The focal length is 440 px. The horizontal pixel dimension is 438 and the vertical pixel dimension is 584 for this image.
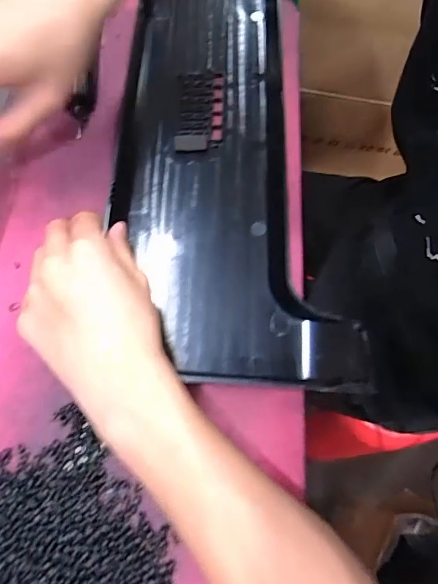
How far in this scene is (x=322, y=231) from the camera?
1.864 ft

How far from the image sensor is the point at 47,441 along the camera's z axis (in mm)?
312

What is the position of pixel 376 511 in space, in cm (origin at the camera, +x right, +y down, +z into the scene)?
(28.0, 38.4, 88.9)

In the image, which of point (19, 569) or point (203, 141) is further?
point (203, 141)

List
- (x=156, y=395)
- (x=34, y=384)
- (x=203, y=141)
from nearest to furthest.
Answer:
(x=156, y=395) → (x=34, y=384) → (x=203, y=141)

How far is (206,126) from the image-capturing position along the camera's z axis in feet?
1.235

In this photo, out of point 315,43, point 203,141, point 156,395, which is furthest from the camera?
point 315,43

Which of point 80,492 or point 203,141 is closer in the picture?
point 80,492

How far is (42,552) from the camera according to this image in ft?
0.946

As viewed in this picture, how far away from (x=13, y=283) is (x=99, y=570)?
0.199 meters

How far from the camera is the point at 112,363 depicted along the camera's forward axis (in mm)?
249

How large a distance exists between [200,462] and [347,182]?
502 mm

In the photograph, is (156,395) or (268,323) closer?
(156,395)

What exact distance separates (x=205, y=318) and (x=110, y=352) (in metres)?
0.098

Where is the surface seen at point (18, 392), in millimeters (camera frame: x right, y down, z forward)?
(-144, 69, 321)

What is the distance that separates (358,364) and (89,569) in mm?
209

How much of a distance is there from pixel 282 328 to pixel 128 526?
16.3cm

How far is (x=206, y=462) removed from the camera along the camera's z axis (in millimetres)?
255

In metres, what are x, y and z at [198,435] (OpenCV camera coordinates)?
(-0.012, 0.075, 0.254)

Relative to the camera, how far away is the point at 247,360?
1.082 feet

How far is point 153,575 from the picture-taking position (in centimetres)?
29.5

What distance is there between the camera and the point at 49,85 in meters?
0.249

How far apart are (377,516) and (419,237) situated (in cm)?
58.7
